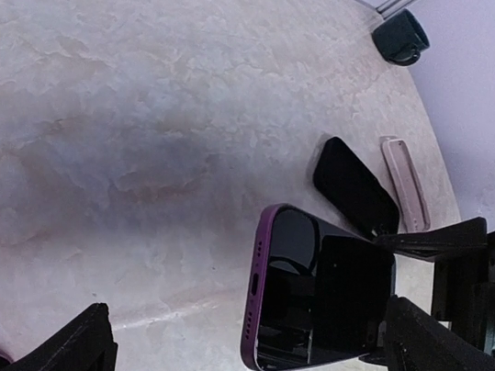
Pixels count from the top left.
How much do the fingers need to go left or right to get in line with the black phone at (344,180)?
right by 11.2 centimeters
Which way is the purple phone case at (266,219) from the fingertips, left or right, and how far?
right by 0.8 centimeters
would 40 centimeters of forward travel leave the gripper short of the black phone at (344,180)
no
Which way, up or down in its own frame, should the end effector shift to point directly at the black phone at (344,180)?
down
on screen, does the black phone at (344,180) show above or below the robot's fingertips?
above
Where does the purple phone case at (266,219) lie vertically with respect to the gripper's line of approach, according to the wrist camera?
up by 1.3 centimeters
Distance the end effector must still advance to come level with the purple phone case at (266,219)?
3.9 centimeters
